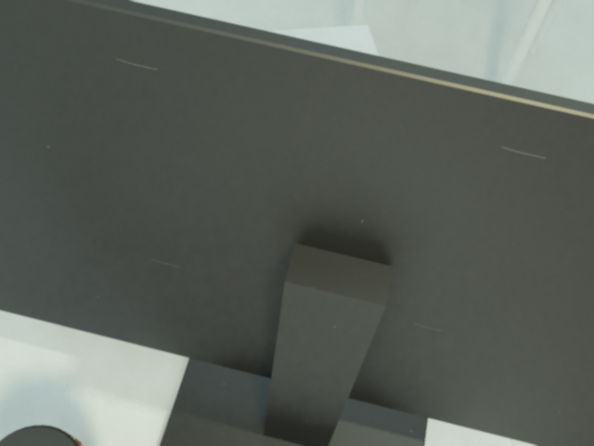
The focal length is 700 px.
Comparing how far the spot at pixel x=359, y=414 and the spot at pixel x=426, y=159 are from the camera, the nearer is the spot at pixel x=426, y=159.
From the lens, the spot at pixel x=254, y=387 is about 617 mm away.
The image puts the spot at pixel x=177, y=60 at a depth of 294 mm.
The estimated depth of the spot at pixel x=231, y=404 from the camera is 607 mm.
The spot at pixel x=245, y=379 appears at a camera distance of 621 mm.
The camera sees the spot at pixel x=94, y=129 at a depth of 346 mm.
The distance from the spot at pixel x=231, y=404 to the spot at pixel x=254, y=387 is 25 mm.
